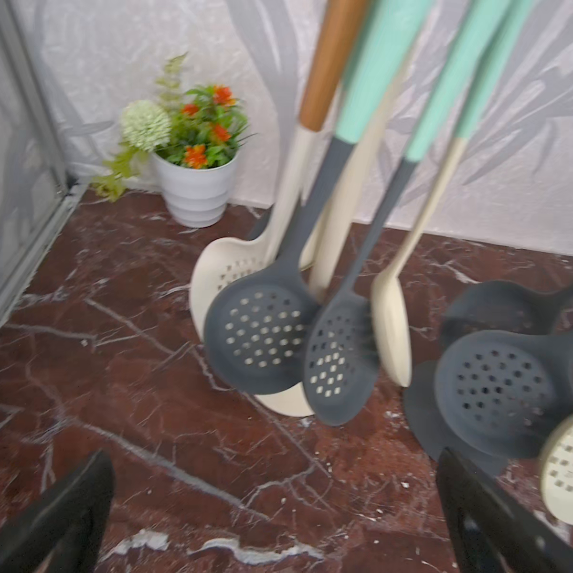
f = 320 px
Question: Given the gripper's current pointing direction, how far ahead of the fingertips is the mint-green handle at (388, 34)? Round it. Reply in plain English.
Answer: The mint-green handle at (388, 34) lies ahead of the gripper tips, along the gripper axis, by 0.09 m.

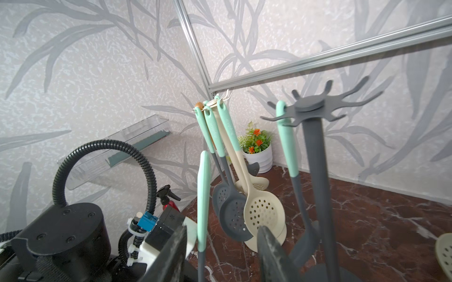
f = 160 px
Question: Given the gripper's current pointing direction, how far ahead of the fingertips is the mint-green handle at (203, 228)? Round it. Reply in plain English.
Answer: The mint-green handle at (203, 228) lies ahead of the gripper tips, along the gripper axis, by 0.05 m.

